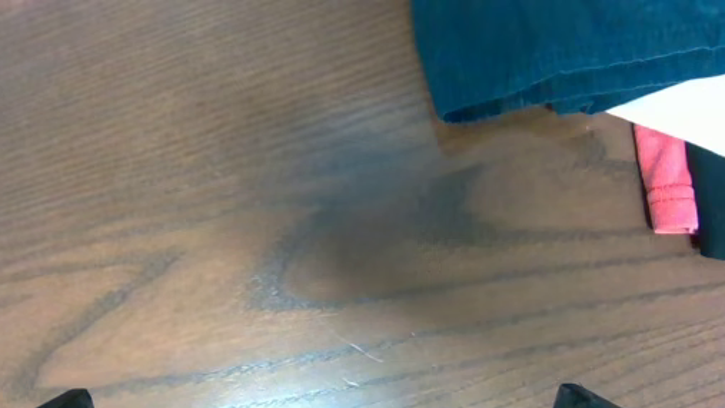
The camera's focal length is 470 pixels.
What would a ruler say the pink strip at (669, 181) is, lengthwise?
Best guess, 4.7 centimetres.
From where this photo was taken, how far away is the pink strip at (669, 181)?
The camera is 20.5 centimetres from the pink strip at (669, 181).
